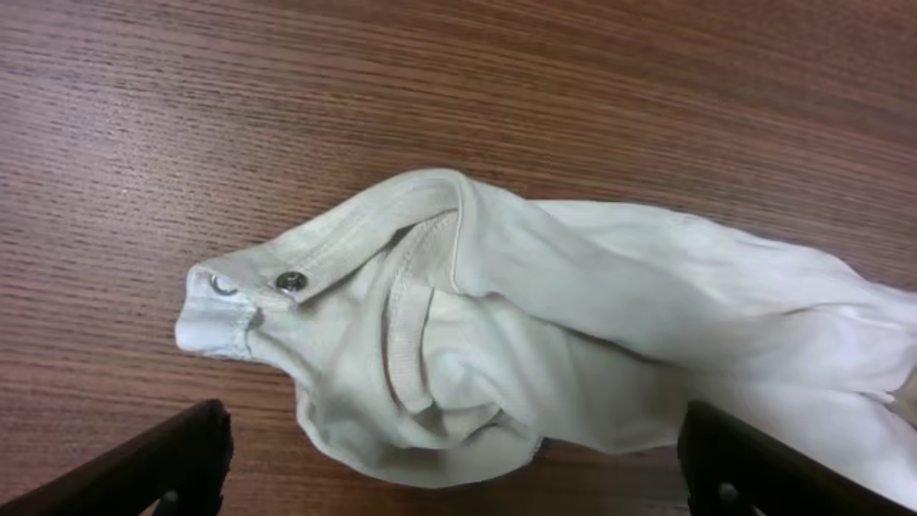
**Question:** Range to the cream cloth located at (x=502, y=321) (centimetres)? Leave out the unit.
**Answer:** 16.7

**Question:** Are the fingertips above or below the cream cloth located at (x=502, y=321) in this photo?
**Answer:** below

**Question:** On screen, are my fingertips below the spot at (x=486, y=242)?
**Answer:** yes

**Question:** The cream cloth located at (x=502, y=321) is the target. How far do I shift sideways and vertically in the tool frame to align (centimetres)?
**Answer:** right 1.6, then down 2.1

